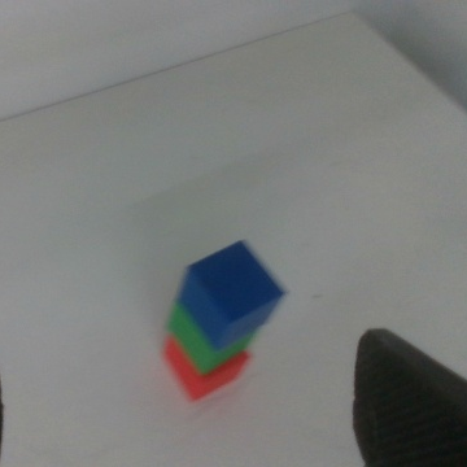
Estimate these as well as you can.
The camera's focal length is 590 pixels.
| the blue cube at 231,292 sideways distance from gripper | right by 4.2 centimetres |
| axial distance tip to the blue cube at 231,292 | 25.6 centimetres |
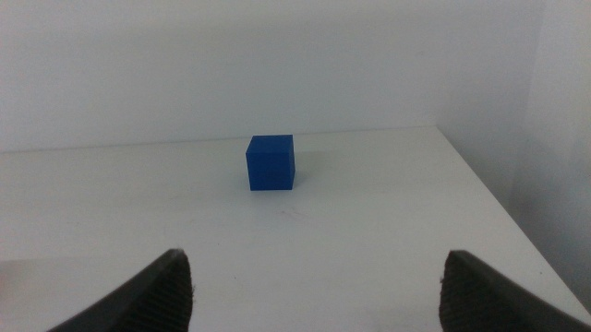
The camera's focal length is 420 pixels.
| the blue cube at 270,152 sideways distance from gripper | left by 3.5 centimetres |
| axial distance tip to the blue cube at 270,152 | 34.4 centimetres |
